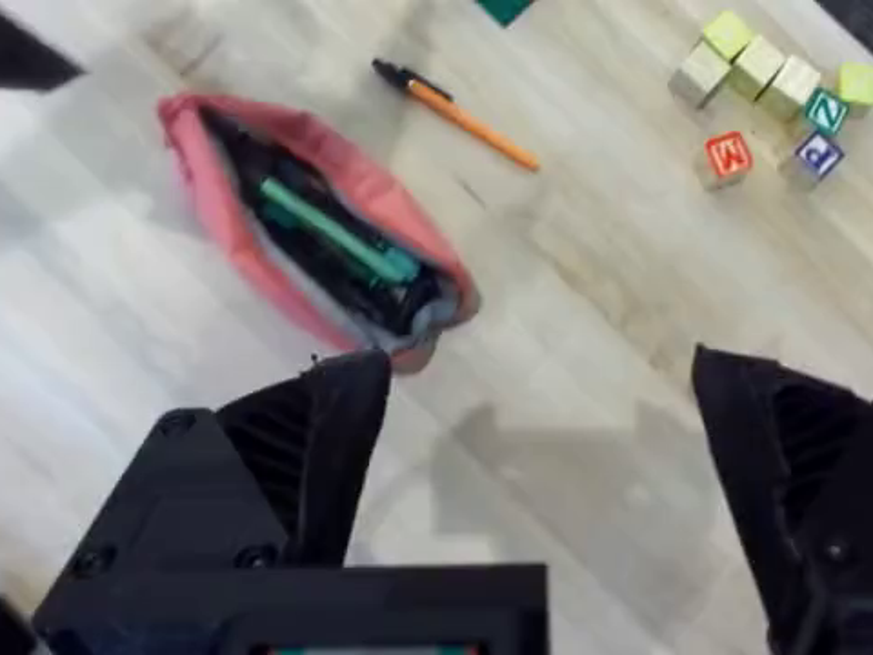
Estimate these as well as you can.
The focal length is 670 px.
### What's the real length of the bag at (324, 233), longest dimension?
21.2 centimetres

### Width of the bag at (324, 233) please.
10.5 centimetres

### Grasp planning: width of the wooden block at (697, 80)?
3.3 centimetres

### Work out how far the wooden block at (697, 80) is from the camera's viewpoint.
49.7 centimetres

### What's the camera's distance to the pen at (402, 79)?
49.8 centimetres

